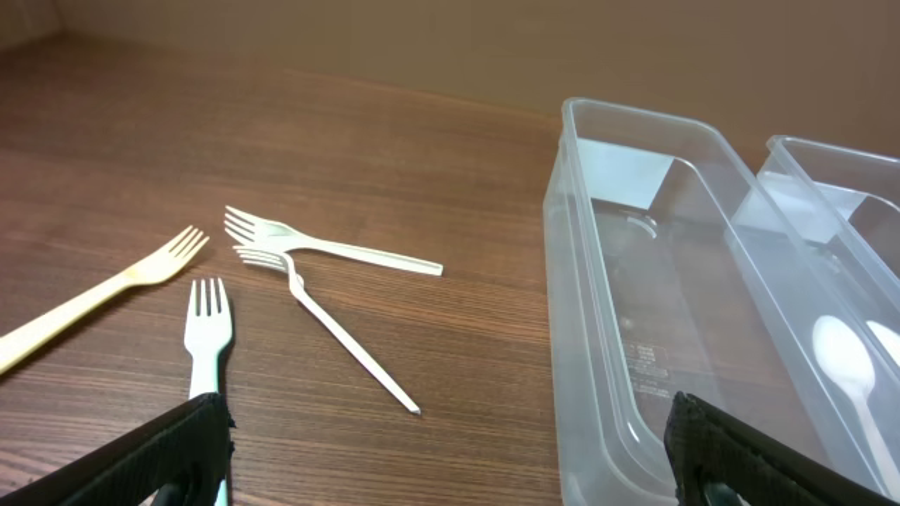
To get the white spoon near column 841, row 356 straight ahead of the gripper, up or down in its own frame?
Down.
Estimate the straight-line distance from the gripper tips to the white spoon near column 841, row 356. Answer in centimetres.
Around 25.7 cm.
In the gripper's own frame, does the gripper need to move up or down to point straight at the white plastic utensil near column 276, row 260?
Down.
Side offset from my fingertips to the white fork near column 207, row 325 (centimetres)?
14.6 cm left.
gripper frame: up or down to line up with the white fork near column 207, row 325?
Down.
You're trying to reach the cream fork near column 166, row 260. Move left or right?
Left.
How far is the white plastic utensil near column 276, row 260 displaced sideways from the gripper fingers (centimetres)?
12.4 cm left.
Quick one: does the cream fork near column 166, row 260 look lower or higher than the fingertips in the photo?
Higher.
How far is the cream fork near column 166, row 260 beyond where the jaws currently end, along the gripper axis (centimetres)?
Around 20.4 cm.
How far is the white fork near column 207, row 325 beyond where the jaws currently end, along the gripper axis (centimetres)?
Around 15.5 cm.
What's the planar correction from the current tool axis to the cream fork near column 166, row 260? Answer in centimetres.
19.3 cm left, 6.7 cm down.
